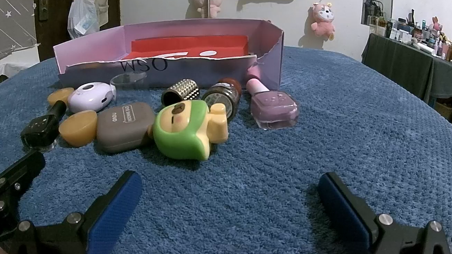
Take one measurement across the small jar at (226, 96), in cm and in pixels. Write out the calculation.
Real size: about 2.7 cm
Edge pixels: (211, 86), (238, 104)
Apparent size = sqrt((238 - 211)^2 + (104 - 86)^2) = 32 px
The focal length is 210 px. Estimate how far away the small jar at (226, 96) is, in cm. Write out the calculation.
Depth = focal length * real size / apparent size = 210 * 2.7 / 32 = 17.7 cm
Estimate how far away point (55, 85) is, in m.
0.271
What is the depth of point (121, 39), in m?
0.405
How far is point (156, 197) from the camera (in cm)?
10.4
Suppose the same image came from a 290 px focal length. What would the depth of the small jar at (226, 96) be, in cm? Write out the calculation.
Depth = focal length * real size / apparent size = 290 * 2.7 / 32 = 24.5 cm
